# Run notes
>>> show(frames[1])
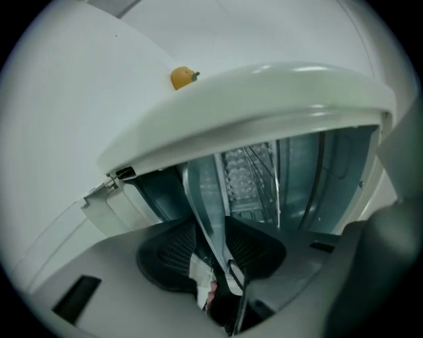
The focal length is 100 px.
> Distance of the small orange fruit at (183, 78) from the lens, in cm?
23.8 cm
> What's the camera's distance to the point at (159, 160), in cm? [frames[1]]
4.7 cm
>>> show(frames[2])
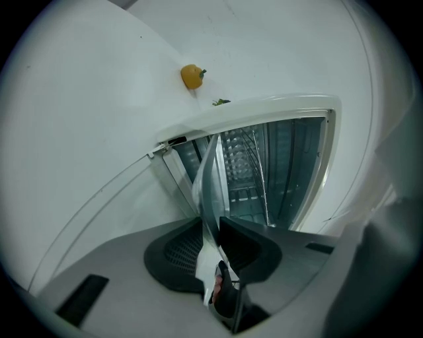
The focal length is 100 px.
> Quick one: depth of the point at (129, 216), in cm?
8.6 cm
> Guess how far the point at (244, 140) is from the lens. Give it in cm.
35.0 cm
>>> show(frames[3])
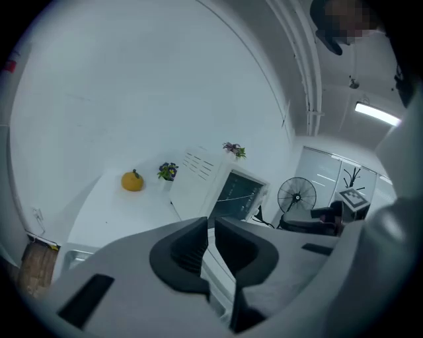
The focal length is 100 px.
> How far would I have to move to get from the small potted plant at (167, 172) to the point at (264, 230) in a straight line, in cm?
50.6 cm
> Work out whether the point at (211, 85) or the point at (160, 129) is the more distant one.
the point at (211, 85)
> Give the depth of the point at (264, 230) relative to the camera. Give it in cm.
6.8 cm
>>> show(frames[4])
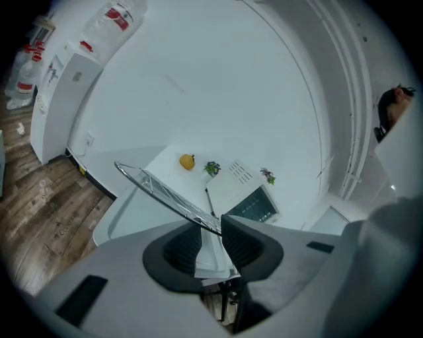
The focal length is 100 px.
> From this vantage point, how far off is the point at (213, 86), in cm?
51.8 cm
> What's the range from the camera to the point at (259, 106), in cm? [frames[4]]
61.8 cm
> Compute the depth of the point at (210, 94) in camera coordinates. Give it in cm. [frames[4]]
53.7 cm
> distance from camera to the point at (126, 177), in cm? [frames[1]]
6.2 cm
